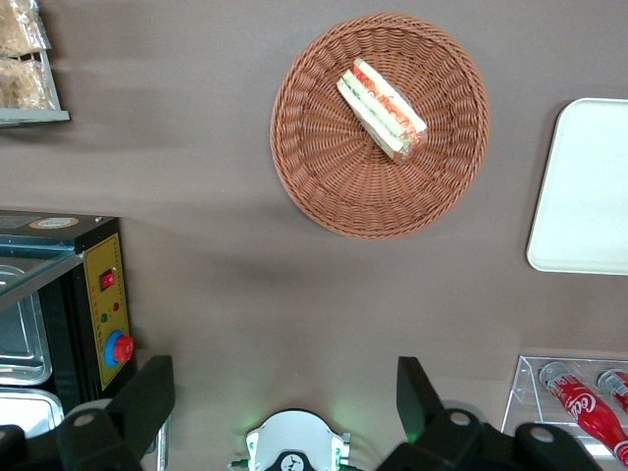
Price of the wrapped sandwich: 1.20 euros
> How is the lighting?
Soft and fairly even, with faint shadows.
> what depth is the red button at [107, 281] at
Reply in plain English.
The camera sees the red button at [107, 281] at a depth of 58.3 cm.
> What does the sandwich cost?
The sandwich costs 1.20 euros.
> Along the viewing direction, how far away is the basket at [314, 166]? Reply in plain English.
The distance from the camera to the basket at [314, 166] comes out to 57.0 cm.
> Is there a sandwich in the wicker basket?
Yes, a wrapped sandwich is lying in the wicker basket.
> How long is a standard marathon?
A standard marathon is about 42.2 kilometres long.
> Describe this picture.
A wrapped sandwich sits in a round wicker basket on a grey surface, with a white tray, red bottles in a clear container, a black and yellow machine, and bagged food around it, and dark gripper fingers at the bottom.
